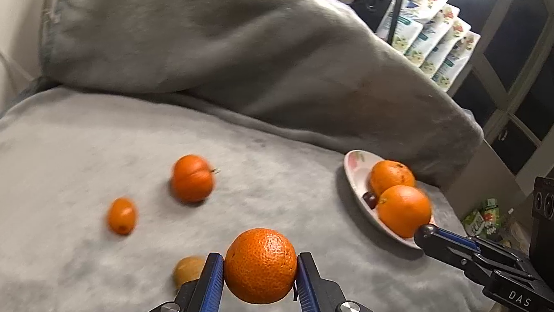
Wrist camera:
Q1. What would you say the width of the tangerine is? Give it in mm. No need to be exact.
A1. 38

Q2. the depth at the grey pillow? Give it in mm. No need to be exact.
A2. 259

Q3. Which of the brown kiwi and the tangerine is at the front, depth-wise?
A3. brown kiwi

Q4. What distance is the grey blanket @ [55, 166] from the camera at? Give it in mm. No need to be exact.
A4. 178

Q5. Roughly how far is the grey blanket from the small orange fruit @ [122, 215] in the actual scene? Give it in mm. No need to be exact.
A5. 94

